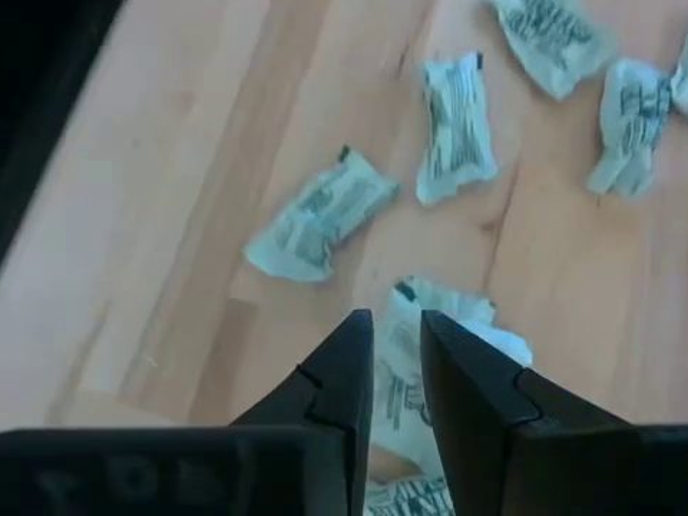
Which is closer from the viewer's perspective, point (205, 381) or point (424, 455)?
point (424, 455)

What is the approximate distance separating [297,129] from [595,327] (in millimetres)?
129

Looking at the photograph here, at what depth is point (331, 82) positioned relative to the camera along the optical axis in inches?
7.34

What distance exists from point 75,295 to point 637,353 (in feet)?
0.66

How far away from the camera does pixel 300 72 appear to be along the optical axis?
19.0 cm

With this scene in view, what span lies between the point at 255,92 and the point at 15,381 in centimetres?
14.4

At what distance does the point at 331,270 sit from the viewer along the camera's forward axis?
167 mm

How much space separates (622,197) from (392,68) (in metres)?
0.10

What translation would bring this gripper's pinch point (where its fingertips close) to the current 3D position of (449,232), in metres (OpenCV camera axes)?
(0.023, -0.027, 0.055)

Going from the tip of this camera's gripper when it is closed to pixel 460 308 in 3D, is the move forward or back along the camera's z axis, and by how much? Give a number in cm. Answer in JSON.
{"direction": "forward", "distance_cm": 4.5}

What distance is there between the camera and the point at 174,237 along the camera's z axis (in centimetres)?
18.2

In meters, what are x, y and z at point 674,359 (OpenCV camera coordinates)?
(0.105, 0.032, 0.143)

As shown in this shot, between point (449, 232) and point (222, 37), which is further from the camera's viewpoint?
point (222, 37)

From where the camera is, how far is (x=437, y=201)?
6.52 inches

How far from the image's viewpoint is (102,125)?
0.657 ft

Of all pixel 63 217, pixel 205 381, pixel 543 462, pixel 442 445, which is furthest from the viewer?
pixel 63 217

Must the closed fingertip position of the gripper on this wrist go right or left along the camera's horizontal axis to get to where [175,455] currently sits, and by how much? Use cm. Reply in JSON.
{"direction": "left", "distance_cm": 2.8}

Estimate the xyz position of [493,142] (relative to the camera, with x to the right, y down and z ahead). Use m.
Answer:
(0.055, -0.042, 0.169)

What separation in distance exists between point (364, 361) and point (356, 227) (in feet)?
0.30

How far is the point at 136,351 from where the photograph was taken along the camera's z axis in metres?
0.17

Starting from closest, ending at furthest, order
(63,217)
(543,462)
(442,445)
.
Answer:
1. (543,462)
2. (442,445)
3. (63,217)

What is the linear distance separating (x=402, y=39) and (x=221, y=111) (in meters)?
0.08

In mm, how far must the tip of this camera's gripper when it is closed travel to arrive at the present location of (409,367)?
37

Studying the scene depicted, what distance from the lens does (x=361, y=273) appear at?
16.6 cm

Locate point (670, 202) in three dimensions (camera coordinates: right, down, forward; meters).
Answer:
(0.111, -0.019, 0.154)

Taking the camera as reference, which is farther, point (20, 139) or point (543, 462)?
point (20, 139)

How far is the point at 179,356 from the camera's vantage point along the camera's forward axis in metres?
0.17
